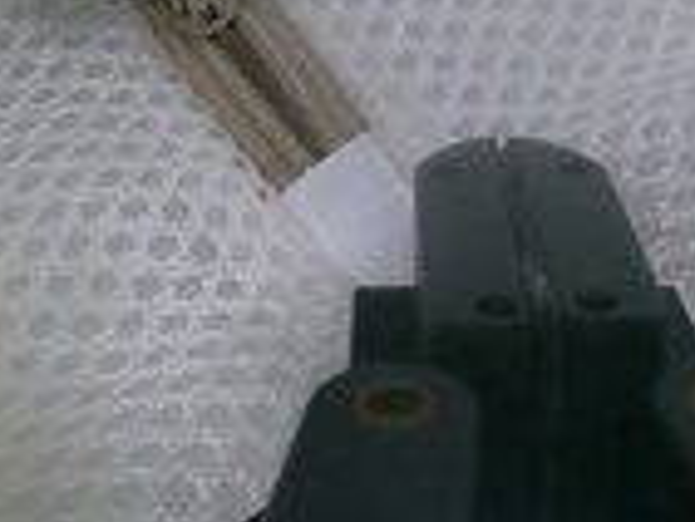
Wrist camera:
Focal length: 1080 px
> I need to know if the zipper located at (263, 91) is closer than 8cm to the camera.
No
> What depth does the camera see the spot at pixel (613, 317) at? In cm, please.
7.0cm
> How much distance separates the camera from the spot at pixel (638, 465)? In cm, please.
7.0cm
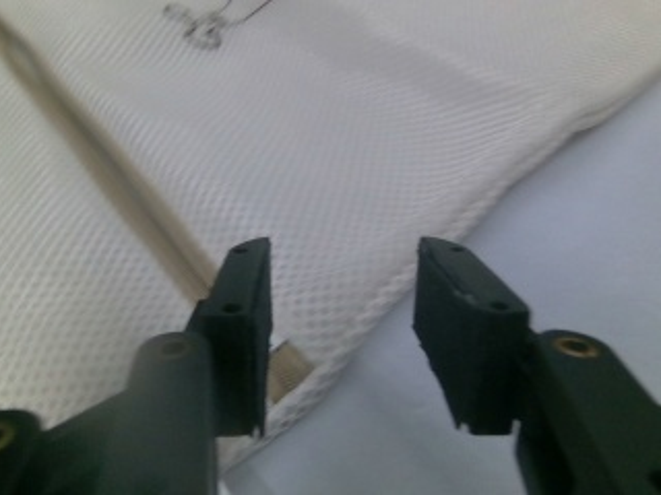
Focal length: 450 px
> I need to know if the mat located at (457, 137) is closer than 10cm to the camera.
No
> What depth does the camera see the spot at pixel (492, 166) at? In cm, please.
17.8cm
> How much distance separates the camera from the spot at pixel (428, 374)? In cm, please.
13.7cm
